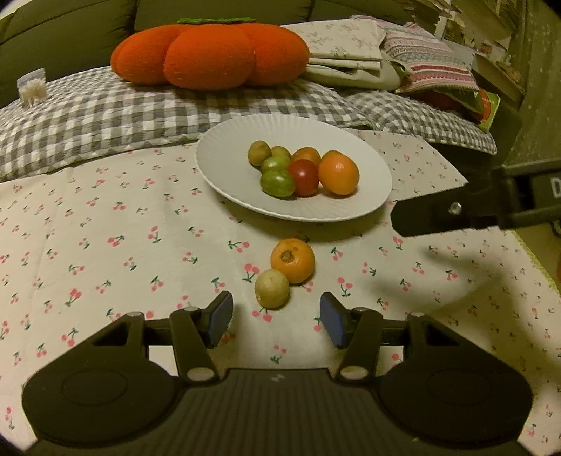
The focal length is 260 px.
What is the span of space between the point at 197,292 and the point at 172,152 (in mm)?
213

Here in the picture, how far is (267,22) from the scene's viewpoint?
63.8 cm

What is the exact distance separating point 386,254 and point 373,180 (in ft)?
0.275

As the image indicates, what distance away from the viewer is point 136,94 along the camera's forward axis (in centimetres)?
31.2

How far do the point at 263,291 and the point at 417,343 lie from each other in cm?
12.1

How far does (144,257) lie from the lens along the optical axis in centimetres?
20.0

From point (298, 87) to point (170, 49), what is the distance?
25.1 cm

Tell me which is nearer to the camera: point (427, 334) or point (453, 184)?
point (427, 334)

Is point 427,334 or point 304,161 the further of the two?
point 304,161

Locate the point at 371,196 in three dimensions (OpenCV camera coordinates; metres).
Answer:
(0.093, -0.039, 0.244)

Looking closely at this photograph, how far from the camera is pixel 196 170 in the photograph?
0.962 ft

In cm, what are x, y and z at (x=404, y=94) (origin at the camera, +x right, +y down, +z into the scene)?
(33.6, -37.2, 55.7)

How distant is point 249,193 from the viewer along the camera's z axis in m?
0.242

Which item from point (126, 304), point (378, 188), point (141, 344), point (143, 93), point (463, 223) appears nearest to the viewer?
point (141, 344)

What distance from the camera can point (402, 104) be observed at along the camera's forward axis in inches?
19.43

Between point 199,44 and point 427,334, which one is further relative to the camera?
point 199,44

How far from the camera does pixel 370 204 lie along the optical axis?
229 mm

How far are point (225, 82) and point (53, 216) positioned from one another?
0.285 metres

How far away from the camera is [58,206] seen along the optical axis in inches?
8.90

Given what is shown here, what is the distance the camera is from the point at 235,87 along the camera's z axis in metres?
0.370

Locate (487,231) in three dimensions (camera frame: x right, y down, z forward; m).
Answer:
(0.310, -0.006, 0.292)

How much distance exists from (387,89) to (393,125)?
193 mm

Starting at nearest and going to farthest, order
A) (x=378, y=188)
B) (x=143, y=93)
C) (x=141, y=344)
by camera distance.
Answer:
(x=141, y=344) < (x=378, y=188) < (x=143, y=93)
